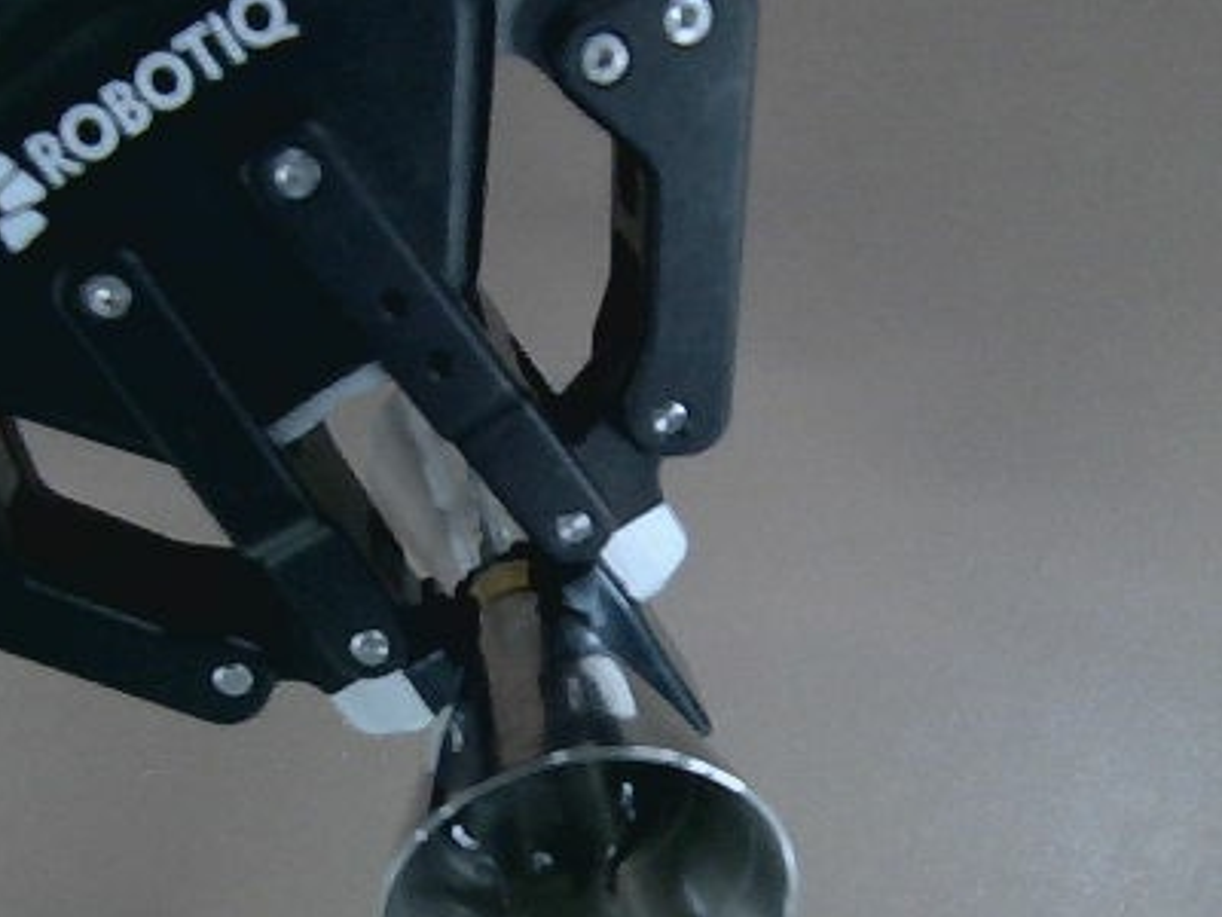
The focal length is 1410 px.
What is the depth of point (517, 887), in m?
0.18
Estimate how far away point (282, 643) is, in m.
0.20
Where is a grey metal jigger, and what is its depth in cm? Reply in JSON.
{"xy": [594, 881], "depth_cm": 17.9}
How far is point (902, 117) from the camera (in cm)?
38.6
